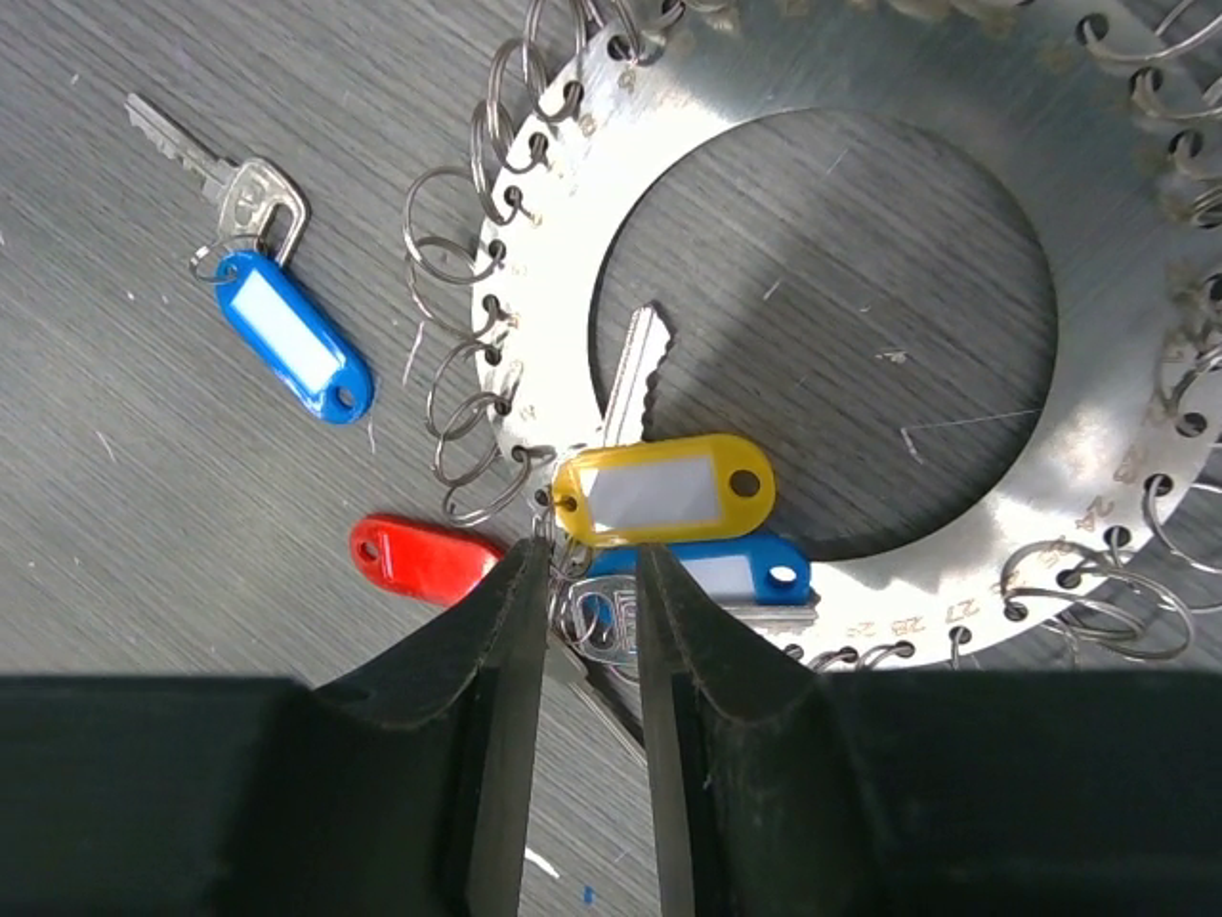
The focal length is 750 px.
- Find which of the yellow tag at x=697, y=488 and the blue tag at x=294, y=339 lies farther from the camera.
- the blue tag
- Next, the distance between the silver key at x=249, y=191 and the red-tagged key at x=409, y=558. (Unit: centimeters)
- 9.5 cm
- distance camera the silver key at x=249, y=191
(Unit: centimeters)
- 17.3 cm
